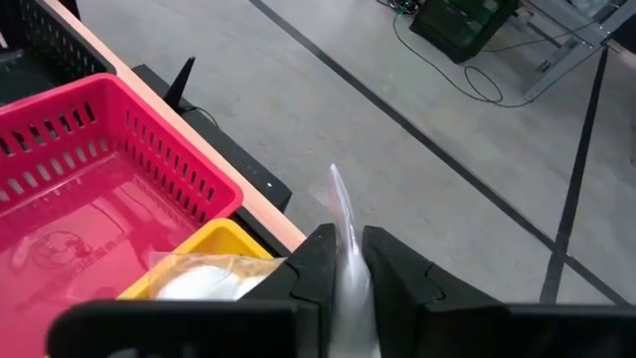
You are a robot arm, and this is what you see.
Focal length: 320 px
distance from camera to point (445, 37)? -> Looking through the camera, point (445, 37) is about 233.5 centimetres away.
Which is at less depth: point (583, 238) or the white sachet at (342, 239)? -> The nearer to the camera, of point (583, 238) and the white sachet at (342, 239), is the white sachet at (342, 239).
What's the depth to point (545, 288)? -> The z-distance from the camera to point (545, 288) is 144.9 centimetres.
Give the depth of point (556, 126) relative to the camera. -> The depth of point (556, 126) is 233.5 centimetres.
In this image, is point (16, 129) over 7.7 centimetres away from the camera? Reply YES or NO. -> YES.
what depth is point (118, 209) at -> The camera is separated from point (118, 209) by 20.1 centimetres.
